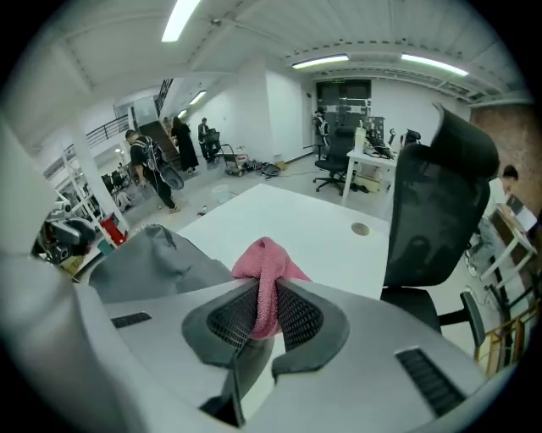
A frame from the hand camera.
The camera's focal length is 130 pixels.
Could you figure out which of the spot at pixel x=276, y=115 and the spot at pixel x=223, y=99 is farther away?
spot at pixel x=223, y=99

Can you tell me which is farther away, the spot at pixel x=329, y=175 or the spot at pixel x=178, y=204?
spot at pixel x=178, y=204

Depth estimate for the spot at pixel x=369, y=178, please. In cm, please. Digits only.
184

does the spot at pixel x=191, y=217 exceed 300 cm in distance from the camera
no

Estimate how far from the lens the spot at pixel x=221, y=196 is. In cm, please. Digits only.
212

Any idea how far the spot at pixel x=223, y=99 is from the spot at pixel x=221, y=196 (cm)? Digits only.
350

